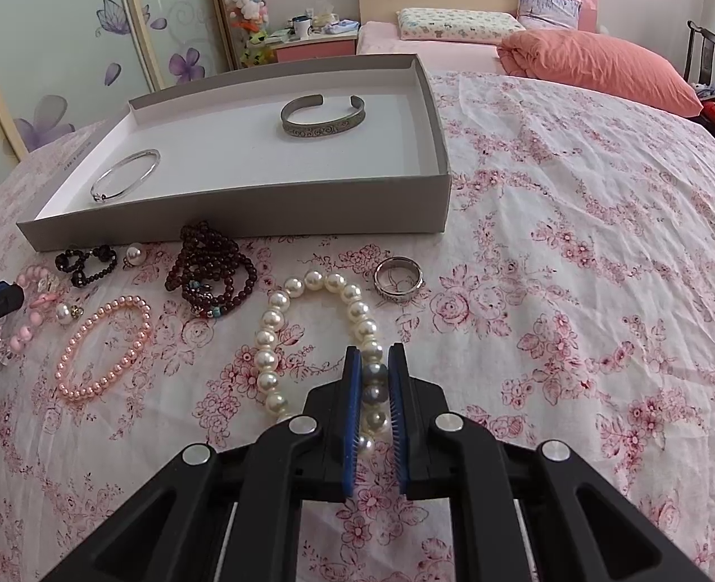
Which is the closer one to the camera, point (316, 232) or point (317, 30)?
point (316, 232)

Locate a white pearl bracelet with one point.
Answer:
(312, 332)

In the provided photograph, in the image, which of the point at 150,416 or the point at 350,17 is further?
the point at 350,17

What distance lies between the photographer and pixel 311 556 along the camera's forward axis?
89 mm

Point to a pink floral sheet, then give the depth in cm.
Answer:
[571, 254], 15.1 cm

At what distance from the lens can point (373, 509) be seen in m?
0.098

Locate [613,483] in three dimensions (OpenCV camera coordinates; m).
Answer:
(0.092, 0.073, 0.086)

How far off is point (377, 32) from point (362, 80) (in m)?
1.588

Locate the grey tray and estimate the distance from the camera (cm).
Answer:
(241, 219), 16.3 cm

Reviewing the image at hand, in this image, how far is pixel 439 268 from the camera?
0.155 m

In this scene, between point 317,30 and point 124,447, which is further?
point 317,30

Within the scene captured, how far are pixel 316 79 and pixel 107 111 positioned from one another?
4.158 feet

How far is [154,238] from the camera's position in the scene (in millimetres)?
179

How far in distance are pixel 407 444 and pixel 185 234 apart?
6.00 inches

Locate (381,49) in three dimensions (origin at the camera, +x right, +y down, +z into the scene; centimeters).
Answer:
(9.4, -104.3, 123.9)

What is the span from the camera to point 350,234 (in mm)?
172

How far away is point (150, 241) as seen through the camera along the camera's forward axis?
0.598 feet

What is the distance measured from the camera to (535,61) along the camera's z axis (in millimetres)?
750

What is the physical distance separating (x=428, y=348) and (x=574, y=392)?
0.062 metres

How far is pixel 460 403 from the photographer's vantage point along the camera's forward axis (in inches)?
4.61
